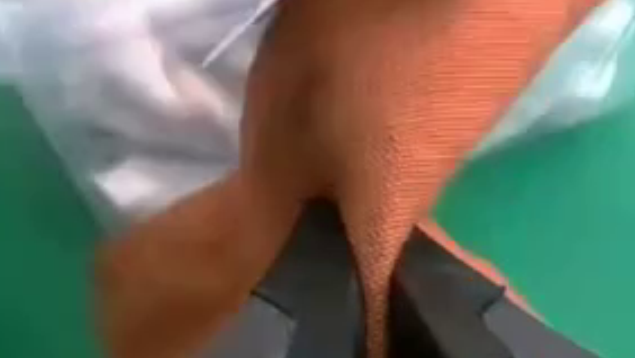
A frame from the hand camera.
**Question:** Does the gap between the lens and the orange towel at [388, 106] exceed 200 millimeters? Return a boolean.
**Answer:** False

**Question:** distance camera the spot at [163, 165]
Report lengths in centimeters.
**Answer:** 21.1 centimeters.

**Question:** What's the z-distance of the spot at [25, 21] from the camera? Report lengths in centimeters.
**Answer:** 13.5 centimeters.

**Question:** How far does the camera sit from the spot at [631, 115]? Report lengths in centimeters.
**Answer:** 30.1 centimeters.

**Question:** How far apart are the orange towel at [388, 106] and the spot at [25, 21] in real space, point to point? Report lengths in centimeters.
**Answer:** 7.9 centimeters.

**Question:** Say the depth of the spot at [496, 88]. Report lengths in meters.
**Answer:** 0.098 meters.

